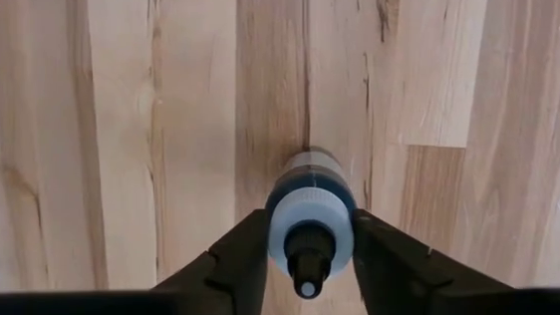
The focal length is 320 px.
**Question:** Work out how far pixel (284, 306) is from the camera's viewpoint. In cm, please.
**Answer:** Approx. 20.6 centimeters.

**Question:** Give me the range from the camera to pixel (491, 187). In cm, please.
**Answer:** Approx. 18.2 centimeters.

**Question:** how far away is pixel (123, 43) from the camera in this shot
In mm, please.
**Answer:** Approx. 192 millimeters.

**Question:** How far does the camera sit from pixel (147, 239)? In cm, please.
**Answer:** Approx. 20.9 centimeters.

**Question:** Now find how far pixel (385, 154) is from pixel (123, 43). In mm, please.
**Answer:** Approx. 167 millimeters.

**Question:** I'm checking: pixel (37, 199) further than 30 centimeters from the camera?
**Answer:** No.

